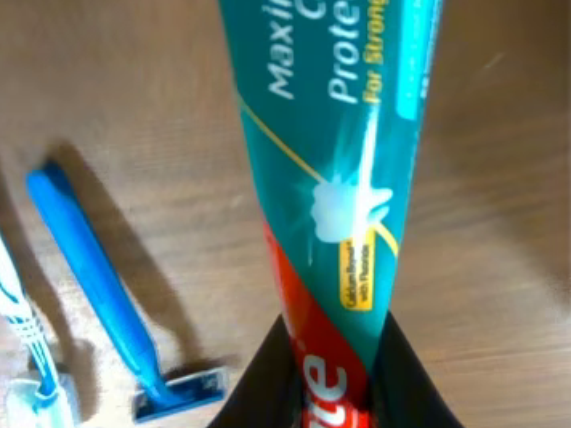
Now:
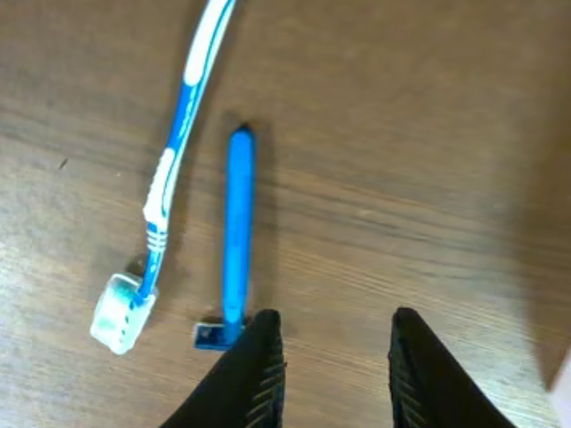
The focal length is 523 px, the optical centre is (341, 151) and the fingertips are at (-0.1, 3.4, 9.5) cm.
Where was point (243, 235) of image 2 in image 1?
[105, 286]
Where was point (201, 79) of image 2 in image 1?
out of view
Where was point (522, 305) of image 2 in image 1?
[493, 226]
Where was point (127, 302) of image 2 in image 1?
[30, 408]
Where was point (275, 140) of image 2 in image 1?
[86, 161]
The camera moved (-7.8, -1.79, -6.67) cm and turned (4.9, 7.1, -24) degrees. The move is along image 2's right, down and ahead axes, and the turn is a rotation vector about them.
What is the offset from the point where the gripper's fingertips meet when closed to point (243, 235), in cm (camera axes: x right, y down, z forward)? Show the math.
Same point in image 1: (105, 286)
Lens distortion: small
Without the rotation = (105, 286) rotated by (-4.9, -7.1, 24) degrees = (-30, 212)
Disparity in x = -30 - 243 = -273 px
Pixels from centre = -30 - 341 = -371 px
Depth = (focal length * move right - pixels from centre * move ahead) / disparity = (523 * (-7.8) - (-371) * (-6.67)) / (-273) = (-4079.4 - 2474.57) / (-273) = -6553.97 / (-273) = 24.0 cm
Right of the camera = (x - centre x) * depth / focal length = (243 - 341) * 24.0 / 523 = -4.5 cm
Down from the camera = (y - centre y) * depth / focal length = (235 - 151) * 24.0 / 523 = 3.9 cm
From the fingertips = (right, down, depth) - fingertips = (-4.5, 3.9, 24.0) - (-0.1, 3.4, 9.5) = (-4.4, 0.5, 14.5) cm
Between the fingers? no
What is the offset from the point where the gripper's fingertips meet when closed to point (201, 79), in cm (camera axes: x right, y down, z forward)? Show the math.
Same point in image 1: out of view, so can't triangulate
Estimated depth ~ 22.4 cm
Right of the camera = (x - centre x) * depth / focal length = (201 - 341) * 22.4 / 523 = -6.0 cm
Down from the camera = (y - centre y) * depth / focal length = (79 - 151) * 22.4 / 523 = -3.1 cm
From the fingertips = (right, down, depth) - fingertips = (-6.0, -3.1, 22.4) - (-0.1, 3.4, 9.5) = (-5.9, -6.5, 12.9) cm
Between the fingers? no
